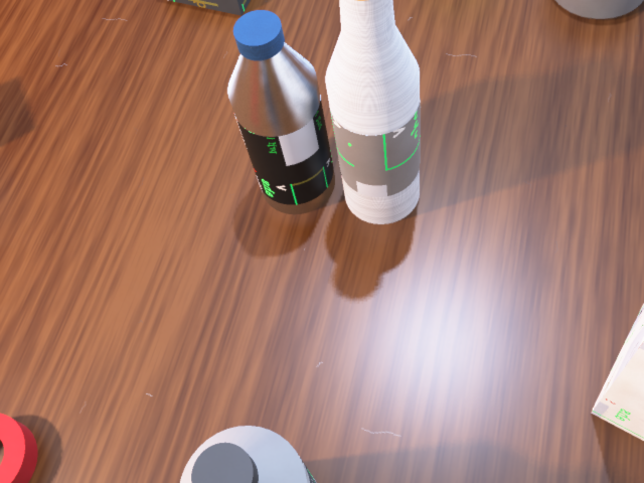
Point (492, 250) or point (632, 422), farther from camera?
point (492, 250)
So how far away from us is point (375, 193) in this picture, in cm? Digits only.
53.0
Please identify which of the bottle seen at (281, 117) and point (268, 194) is nearest the camera.
bottle seen at (281, 117)
Estimate how far from the lens point (6, 416) is. (in cm) Digits only.
50.8
Is point (339, 97) set back farther from the camera than point (290, 202)? (yes/no)
no
